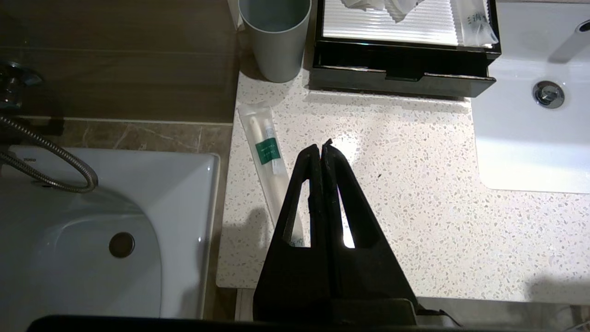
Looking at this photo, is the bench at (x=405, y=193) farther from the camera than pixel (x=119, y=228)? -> no
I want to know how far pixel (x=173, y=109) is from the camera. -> 60.2 centimeters
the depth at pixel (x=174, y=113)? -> 62.2 centimeters
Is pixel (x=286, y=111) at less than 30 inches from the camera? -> yes
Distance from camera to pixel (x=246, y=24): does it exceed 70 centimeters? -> no
